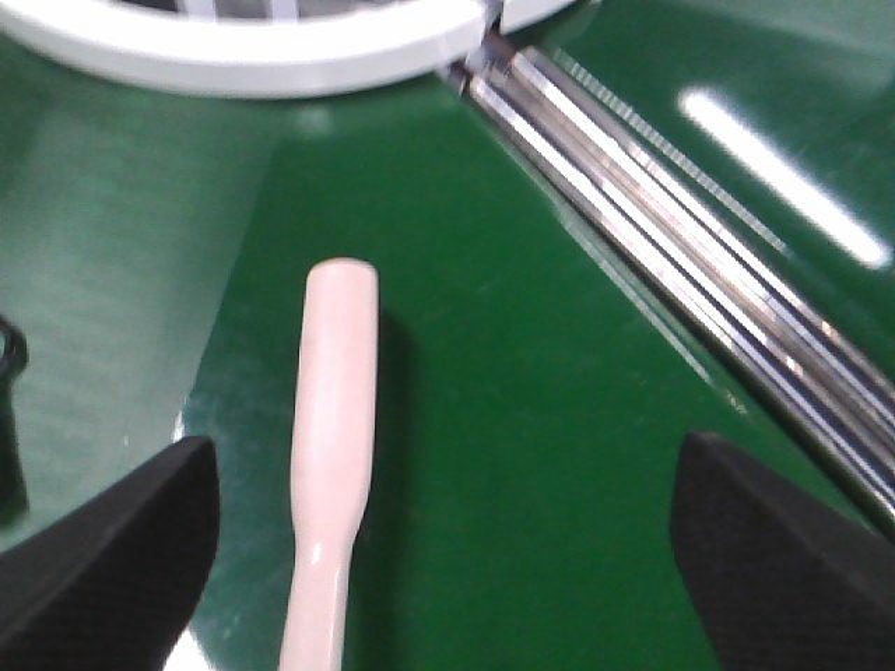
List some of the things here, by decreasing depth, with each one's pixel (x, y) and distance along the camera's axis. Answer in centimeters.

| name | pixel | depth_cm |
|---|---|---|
| white round fan | [225, 48] | 48.0 |
| pink plastic stick | [334, 408] | 33.1 |

